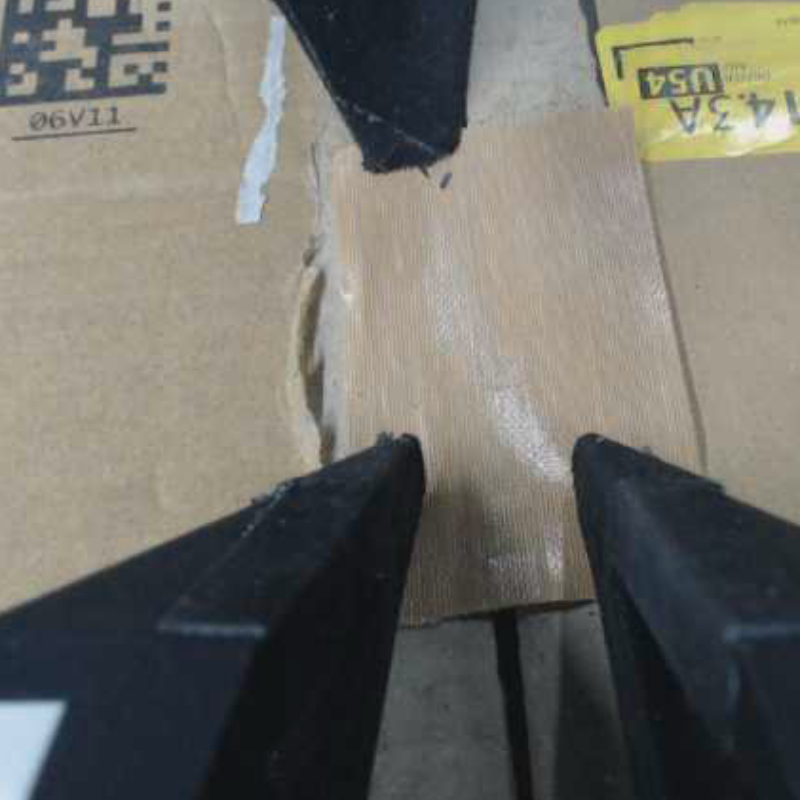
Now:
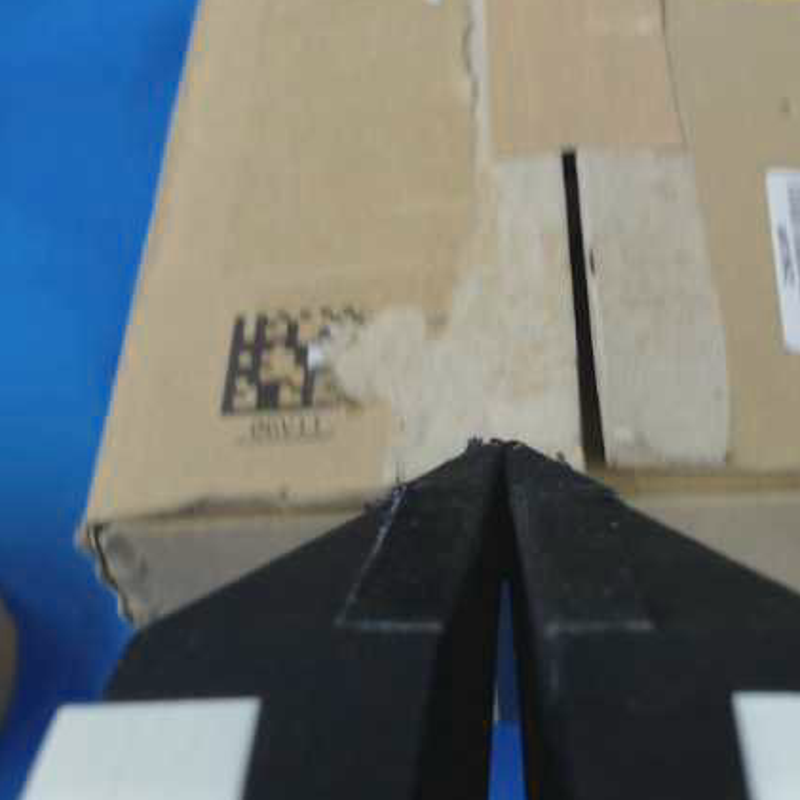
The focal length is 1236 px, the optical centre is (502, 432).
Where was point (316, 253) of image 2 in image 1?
out of view
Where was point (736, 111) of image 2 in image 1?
out of view
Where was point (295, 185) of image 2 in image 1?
out of view
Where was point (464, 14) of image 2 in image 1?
[308, 264]
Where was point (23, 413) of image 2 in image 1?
out of view
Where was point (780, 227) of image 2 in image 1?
out of view
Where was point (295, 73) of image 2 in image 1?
[3, 433]
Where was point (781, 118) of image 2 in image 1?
out of view
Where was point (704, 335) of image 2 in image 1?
out of view
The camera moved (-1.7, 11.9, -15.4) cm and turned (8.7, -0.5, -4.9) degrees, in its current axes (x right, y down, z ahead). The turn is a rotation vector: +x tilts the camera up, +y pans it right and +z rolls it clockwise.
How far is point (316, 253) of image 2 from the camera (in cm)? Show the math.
Match in image 1: out of view, so can't triangulate
Estimated depth: about 29.4 cm
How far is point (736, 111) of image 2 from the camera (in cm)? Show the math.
Match in image 1: out of view, so can't triangulate
Estimated depth: about 32.8 cm
